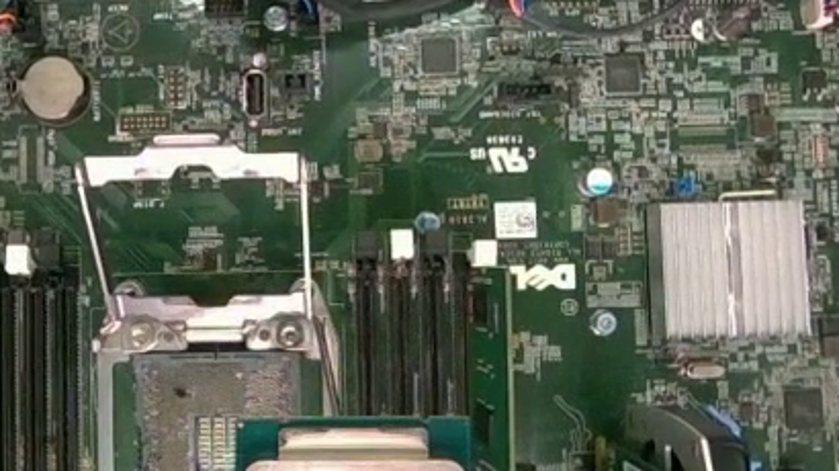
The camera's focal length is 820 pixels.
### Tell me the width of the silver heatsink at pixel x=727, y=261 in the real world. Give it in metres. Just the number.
0.046

